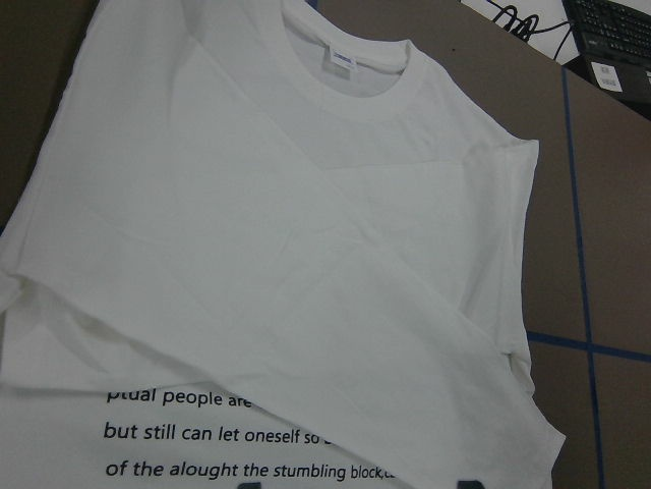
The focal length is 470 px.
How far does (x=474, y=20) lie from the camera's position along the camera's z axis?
593 millimetres

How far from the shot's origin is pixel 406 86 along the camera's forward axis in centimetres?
49.3

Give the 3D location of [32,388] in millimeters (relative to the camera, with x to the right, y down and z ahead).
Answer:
(-167, 80, 268)

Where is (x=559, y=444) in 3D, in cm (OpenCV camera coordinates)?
(23.4, 19.7, 47.2)

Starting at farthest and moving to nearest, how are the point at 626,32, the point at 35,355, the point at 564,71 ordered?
the point at 626,32 > the point at 564,71 > the point at 35,355

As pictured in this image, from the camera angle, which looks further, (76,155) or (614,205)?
(614,205)

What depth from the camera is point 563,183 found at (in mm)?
611

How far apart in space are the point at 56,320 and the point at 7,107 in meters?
0.14

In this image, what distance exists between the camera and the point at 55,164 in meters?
0.30

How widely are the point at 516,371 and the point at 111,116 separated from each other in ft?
1.40

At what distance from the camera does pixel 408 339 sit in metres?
0.42

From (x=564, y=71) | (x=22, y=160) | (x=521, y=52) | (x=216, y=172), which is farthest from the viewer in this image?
(x=564, y=71)

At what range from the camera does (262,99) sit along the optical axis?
0.40m

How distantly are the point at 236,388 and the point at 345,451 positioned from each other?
0.10 metres

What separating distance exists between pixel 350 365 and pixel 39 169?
0.853 feet

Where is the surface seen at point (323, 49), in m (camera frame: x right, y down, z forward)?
(-0.002, -0.187, 0.448)

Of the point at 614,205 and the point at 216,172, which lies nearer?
the point at 216,172

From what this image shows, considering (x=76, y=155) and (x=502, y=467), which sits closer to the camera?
(x=76, y=155)

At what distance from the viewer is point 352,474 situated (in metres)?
0.36

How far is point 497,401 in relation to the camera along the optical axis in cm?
45.1

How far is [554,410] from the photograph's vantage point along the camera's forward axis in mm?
501

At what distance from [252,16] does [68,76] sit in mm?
168

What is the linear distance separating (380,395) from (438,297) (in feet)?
0.36
